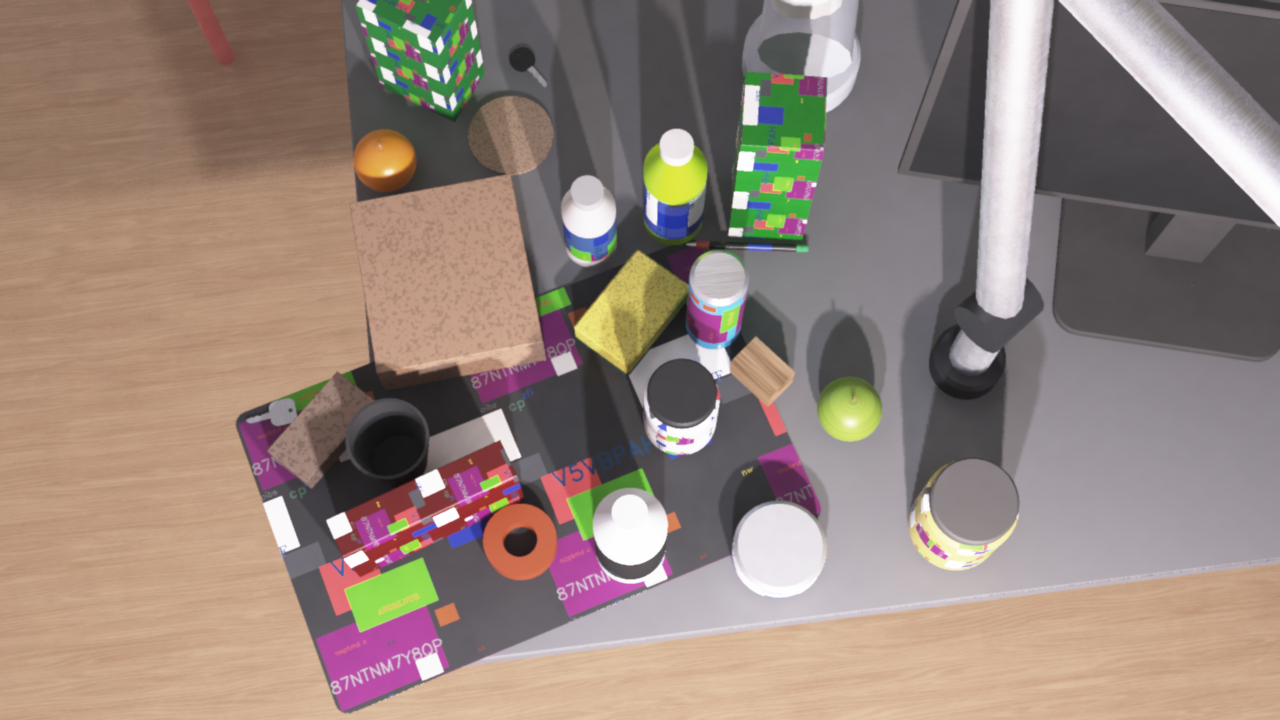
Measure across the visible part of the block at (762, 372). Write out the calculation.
Physical size ~ 5.3 cm
Edges: (741, 352), (782, 390)
Size in the image = sqrt((782 - 741)**2 + (390 - 352)**2) = 56 px
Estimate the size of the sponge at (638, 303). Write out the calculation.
Physical size ~ 10.6 cm
Edges: (598, 354), (666, 269)
Size in the image = sqrt((666 - 598)**2 + (354 - 269)**2) = 109 px
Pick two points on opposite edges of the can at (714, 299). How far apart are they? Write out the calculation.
Physical size ~ 5.1 cm
Edges: (688, 295), (744, 304)
Size in the image = sqrt((744 - 688)**2 + (304 - 295)**2) = 57 px
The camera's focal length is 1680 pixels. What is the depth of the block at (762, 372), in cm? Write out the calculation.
Distance from the camera = focal length * physical size / size in the image = 1680 * 5.3 / 56 = 159.0 cm
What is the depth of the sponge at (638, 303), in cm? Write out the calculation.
Distance from the camera = focal length * physical size / size in the image = 1680 * 10.6 / 109 = 163.4 cm
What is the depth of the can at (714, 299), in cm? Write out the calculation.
Distance from the camera = focal length * physical size / size in the image = 1680 * 5.1 / 57 = 150.3 cm
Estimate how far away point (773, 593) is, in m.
1.513
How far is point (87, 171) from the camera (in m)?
2.575
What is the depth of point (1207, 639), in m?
2.358
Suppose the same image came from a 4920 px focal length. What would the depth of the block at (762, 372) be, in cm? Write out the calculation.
Distance from the camera = focal length * physical size / size in the image = 4920 * 5.3 / 56 = 465.6 cm
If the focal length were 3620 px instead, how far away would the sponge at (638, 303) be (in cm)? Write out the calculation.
Distance from the camera = focal length * physical size / size in the image = 3620 * 10.6 / 109 = 352.0 cm
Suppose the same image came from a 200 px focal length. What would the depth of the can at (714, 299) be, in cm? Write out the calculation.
Distance from the camera = focal length * physical size / size in the image = 200 * 5.1 / 57 = 17.9 cm
